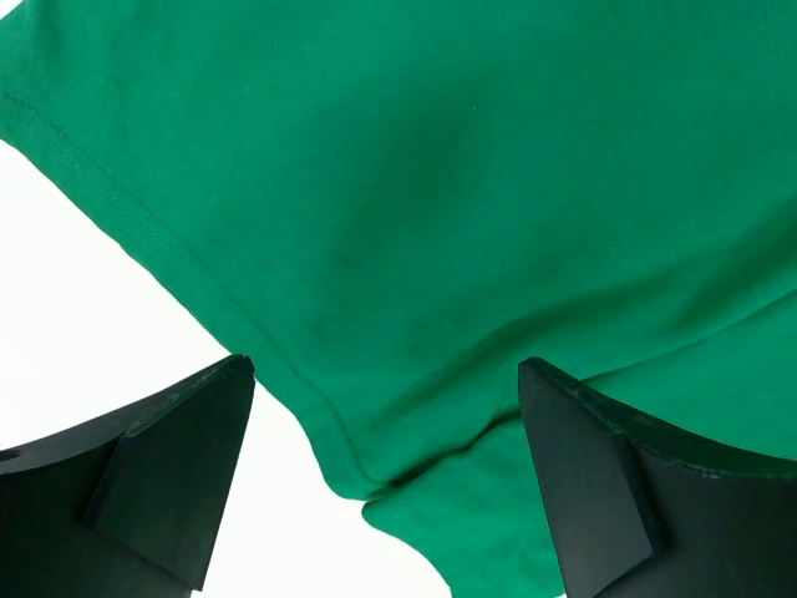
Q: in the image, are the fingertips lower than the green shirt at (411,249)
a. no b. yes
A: b. yes
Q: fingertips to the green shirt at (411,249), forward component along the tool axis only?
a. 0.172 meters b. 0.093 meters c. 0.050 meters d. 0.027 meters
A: c. 0.050 meters
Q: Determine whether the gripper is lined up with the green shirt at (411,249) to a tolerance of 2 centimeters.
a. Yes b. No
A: a. Yes
